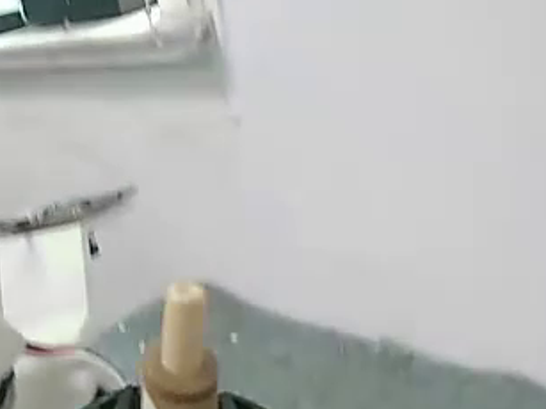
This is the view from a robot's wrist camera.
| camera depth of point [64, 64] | 769 mm |
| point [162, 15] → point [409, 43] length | 226 mm |
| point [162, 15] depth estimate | 664 mm |
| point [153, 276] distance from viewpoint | 857 mm |
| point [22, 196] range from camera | 1003 mm |
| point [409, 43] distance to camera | 537 mm |
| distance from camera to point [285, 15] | 599 mm |
